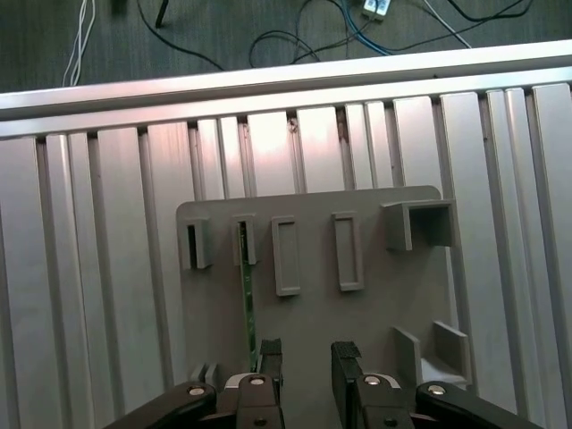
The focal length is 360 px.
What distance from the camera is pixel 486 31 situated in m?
1.161

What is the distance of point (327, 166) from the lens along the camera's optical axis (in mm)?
283

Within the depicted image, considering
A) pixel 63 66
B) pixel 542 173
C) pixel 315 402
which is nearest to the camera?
pixel 315 402

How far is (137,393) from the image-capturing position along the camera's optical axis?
27.1 centimetres

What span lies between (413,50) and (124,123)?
3.688 ft

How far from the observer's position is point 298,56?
1129 millimetres

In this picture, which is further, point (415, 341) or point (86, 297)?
point (86, 297)

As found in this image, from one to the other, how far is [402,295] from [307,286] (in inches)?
2.92

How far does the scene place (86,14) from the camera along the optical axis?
3.666 feet

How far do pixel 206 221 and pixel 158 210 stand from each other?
45 mm

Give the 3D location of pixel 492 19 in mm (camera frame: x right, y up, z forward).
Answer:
(693, 667, 1163)

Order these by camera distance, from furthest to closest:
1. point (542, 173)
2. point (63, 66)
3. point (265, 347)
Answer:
point (63, 66) → point (542, 173) → point (265, 347)

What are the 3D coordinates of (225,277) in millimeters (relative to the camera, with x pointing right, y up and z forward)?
(-45, -44, 270)

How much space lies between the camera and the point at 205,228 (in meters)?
0.258

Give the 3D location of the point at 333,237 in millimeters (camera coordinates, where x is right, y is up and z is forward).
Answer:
(38, -13, 271)

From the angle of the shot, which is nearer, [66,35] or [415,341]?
[415,341]

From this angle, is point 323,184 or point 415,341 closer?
point 415,341

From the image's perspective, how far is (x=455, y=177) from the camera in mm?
287

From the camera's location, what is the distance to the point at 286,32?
3.702 feet

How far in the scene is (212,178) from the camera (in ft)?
0.919

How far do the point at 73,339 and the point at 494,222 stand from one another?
0.348 metres

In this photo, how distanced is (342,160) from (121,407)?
0.261m

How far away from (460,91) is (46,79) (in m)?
1.264
